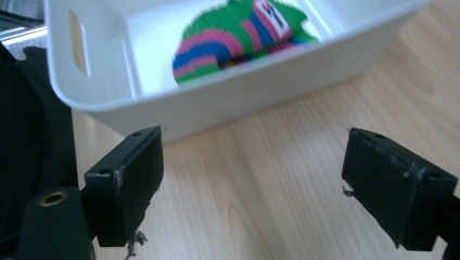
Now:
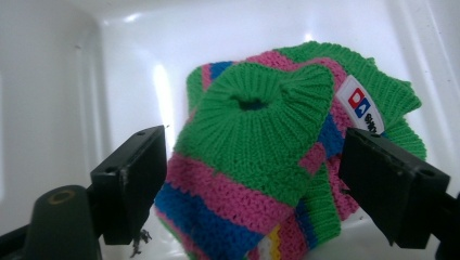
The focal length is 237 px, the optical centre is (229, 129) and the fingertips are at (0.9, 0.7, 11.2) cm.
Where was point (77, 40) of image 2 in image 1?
[114, 31]
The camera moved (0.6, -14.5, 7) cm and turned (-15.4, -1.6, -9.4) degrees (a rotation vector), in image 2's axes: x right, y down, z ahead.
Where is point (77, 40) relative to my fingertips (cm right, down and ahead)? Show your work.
Match in image 1: (114, 31)
Lens distortion: small
Corrected for the turn = (114, 31) rotated by (15.4, 1.6, 9.4) degrees = (128, -75)
Parallax in y = -75 − 40 = -115 px
Pixels from centre = -75 − 129 = -204 px
Depth = (focal length × move down − pixels from centre × move ahead) ÷ parallax = (237 × (-14.5) − (-204) × 7) ÷ (-115) = (-3436.5 − (-1428)) ÷ (-115) = -2008.5 ÷ (-115) = 17.5 cm
Right of the camera ≈ -11.4 cm
Down from the camera ≈ -6.7 cm
Offset = (right, down, depth) − fingertips = (-11.4, -6.7, 17.5) − (0.9, 0.7, 11.2) = (-12.3, -7.4, 6.3) cm
If I closed now, would that point be between the fingertips? no
